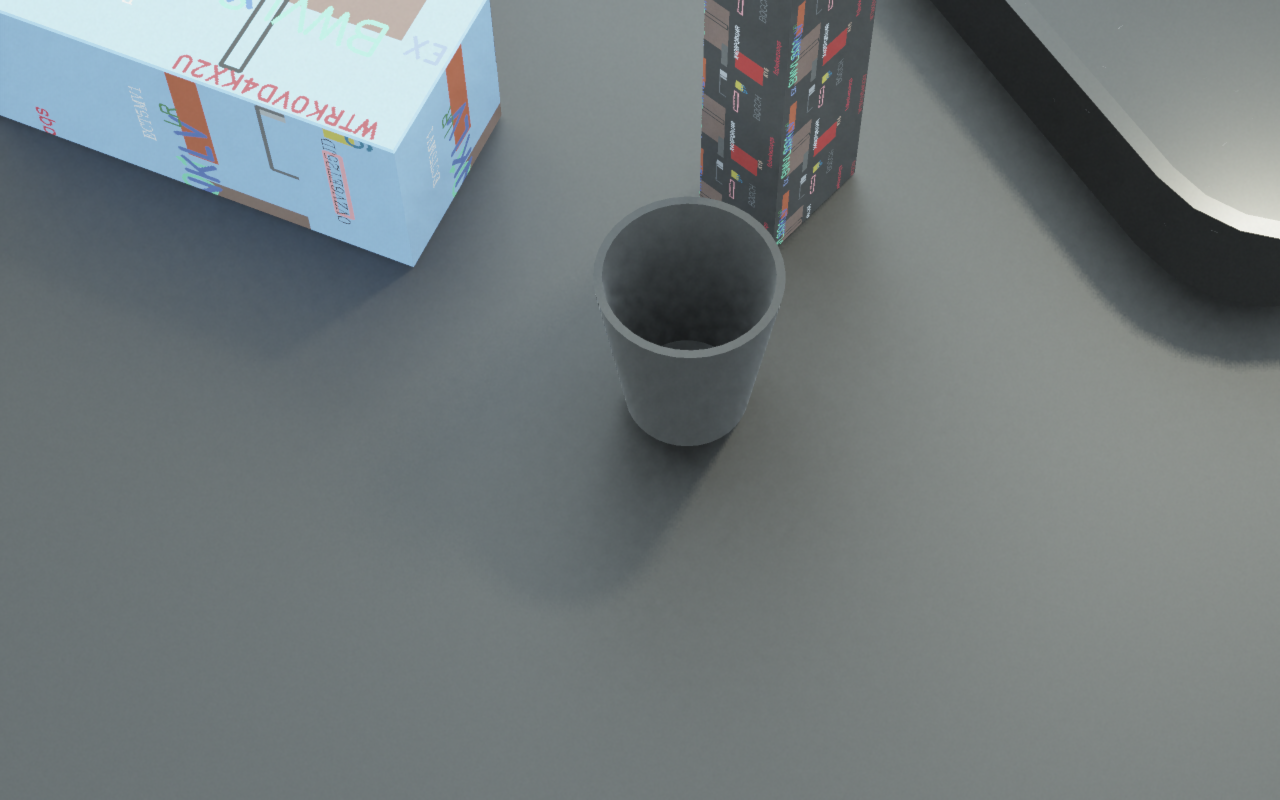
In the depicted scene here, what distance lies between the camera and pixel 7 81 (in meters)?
0.867

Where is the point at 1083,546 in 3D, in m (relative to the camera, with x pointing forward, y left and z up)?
(0.795, -0.156, -0.052)

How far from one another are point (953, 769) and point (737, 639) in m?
0.086

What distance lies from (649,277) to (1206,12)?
276 mm

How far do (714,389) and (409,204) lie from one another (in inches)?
5.52

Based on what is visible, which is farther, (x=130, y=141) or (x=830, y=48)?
(x=130, y=141)

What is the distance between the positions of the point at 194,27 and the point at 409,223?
0.345 feet

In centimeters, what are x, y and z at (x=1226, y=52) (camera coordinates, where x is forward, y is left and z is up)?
(90.1, -23.5, 13.9)

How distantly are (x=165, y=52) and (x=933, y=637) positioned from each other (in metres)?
0.345

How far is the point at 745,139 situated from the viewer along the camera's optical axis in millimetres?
814

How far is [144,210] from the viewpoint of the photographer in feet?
2.854

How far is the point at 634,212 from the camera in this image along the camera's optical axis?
0.773 meters

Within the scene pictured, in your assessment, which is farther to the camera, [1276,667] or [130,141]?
[130,141]

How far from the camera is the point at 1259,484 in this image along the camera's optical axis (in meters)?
0.807

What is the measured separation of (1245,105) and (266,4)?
38.2cm

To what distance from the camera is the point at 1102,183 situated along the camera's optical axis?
33.85 inches

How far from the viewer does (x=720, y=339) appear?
0.827 metres

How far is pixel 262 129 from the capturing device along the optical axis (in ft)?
2.679

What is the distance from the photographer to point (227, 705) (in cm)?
76.7

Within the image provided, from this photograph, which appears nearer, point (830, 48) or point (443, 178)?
point (830, 48)

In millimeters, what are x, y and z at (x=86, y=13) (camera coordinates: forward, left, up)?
(824, 203, 141)
